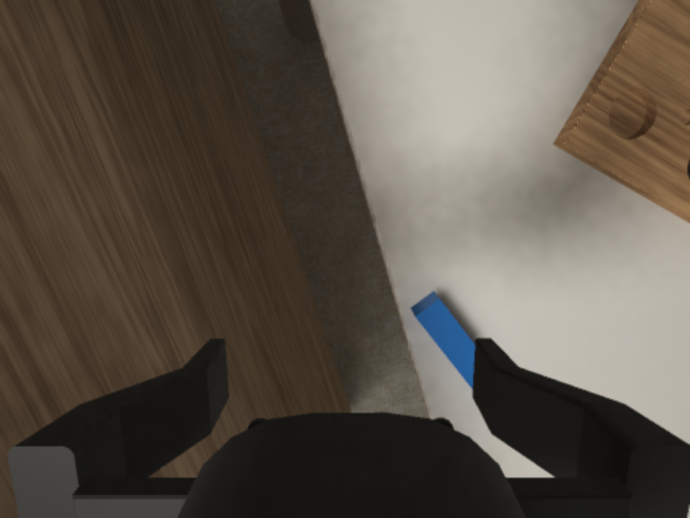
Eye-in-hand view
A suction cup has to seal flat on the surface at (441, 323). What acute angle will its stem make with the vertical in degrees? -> 0
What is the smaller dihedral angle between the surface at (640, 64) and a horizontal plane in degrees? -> 0
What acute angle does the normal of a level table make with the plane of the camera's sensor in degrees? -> 76
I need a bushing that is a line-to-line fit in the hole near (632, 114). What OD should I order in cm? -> 4
